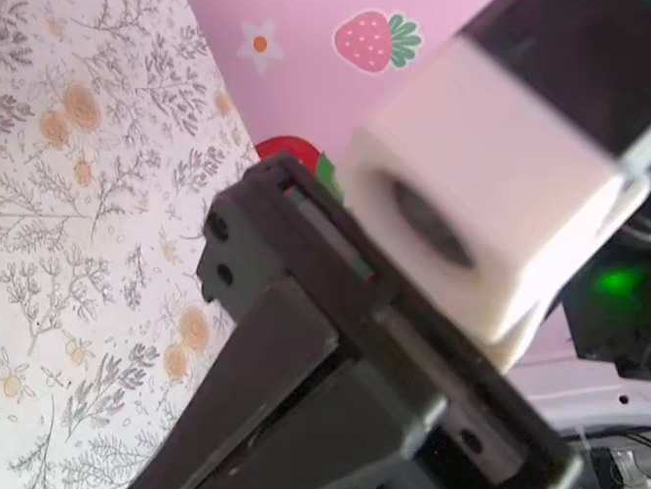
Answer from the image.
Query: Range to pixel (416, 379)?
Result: 15 centimeters from the camera.
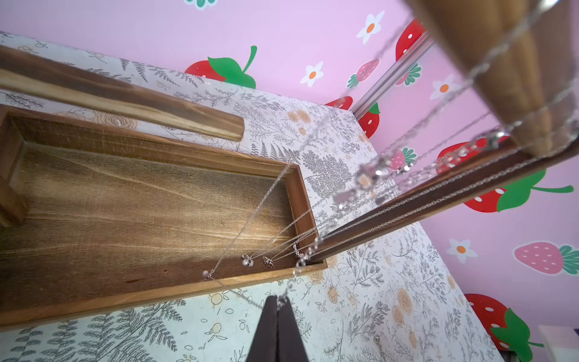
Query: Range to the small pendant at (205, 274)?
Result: 21 centimeters from the camera.
